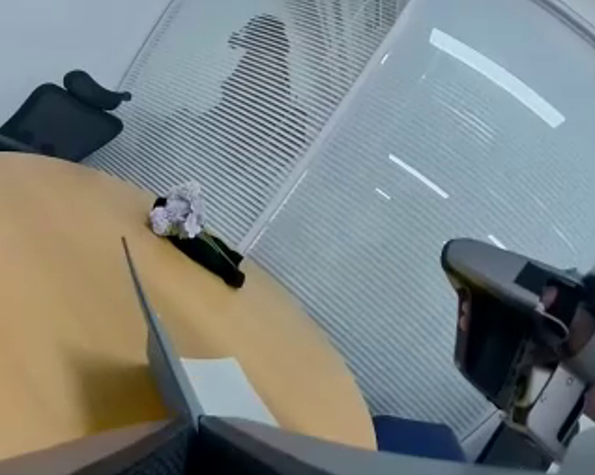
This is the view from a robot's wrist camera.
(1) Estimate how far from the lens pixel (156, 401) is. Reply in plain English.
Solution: 0.207 meters.
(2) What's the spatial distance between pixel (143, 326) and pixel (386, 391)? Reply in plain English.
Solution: It comes to 0.942 meters.
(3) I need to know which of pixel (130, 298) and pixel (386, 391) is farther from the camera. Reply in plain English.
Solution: Farther: pixel (386, 391)
